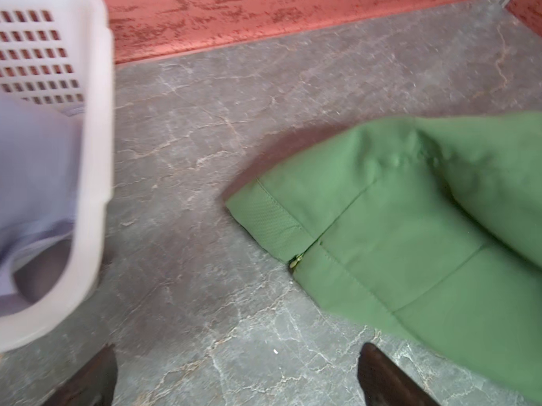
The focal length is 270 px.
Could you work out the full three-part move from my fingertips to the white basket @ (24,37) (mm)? left by 190 mm, up by 109 mm, forward by 212 mm
